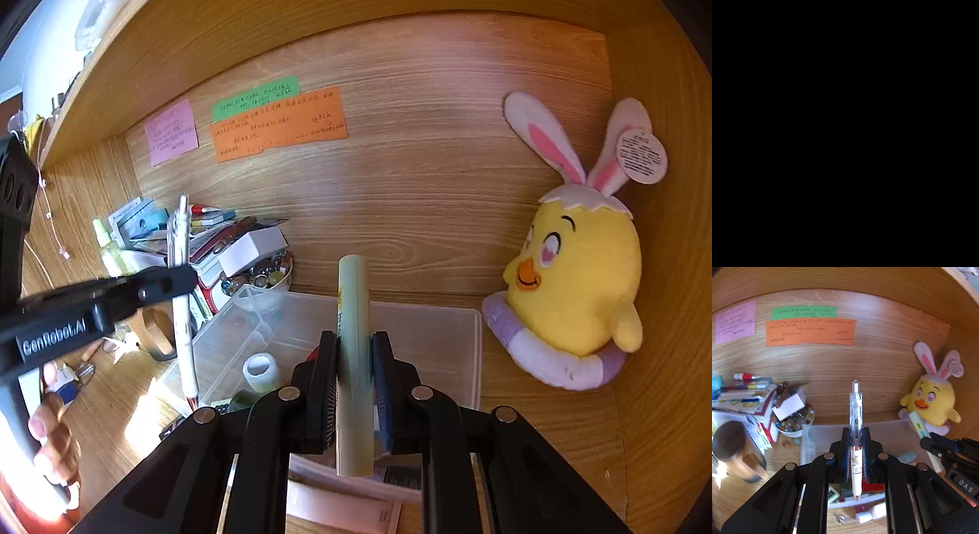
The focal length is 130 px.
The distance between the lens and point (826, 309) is 0.217 metres.
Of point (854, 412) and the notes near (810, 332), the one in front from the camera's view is point (854, 412).
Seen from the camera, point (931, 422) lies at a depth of 0.274 metres.
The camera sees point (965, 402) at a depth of 0.250 metres.
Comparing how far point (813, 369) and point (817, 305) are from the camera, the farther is point (813, 369).
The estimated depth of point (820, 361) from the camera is 0.291 metres.
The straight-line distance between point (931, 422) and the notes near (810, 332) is 0.368 metres.
